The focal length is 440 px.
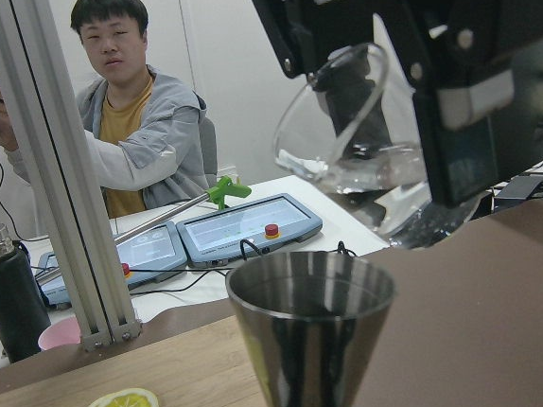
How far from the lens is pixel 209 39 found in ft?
7.775

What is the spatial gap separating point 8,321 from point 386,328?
1.736 feet

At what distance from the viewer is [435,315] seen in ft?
1.735

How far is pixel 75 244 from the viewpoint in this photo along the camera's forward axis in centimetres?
48.5

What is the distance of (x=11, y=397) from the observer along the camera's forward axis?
46.0cm

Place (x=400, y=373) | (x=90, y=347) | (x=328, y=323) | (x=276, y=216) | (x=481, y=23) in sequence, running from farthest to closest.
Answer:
(x=276, y=216) → (x=90, y=347) → (x=400, y=373) → (x=328, y=323) → (x=481, y=23)

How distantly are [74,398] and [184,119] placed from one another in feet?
3.003

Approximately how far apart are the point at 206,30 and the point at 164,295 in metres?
1.905

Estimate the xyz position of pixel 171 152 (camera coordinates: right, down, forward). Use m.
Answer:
(-0.273, -0.138, 1.204)

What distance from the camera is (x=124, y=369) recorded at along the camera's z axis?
47.9 cm

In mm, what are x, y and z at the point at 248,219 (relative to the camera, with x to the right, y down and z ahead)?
(-55, 37, 1036)

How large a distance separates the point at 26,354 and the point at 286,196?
0.667 meters

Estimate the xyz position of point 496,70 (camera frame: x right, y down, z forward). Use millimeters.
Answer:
(72, -42, 140)

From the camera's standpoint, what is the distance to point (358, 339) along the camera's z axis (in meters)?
0.190

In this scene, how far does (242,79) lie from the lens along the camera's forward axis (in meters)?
2.511

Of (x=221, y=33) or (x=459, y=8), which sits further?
(x=221, y=33)

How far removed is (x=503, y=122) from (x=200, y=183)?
0.851 metres

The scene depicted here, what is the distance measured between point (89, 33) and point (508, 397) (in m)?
1.165

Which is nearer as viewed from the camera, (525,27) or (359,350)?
(525,27)

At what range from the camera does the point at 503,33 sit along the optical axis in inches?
4.69

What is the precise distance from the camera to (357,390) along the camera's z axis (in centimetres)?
25.8

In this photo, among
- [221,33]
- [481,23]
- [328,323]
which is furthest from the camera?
[221,33]
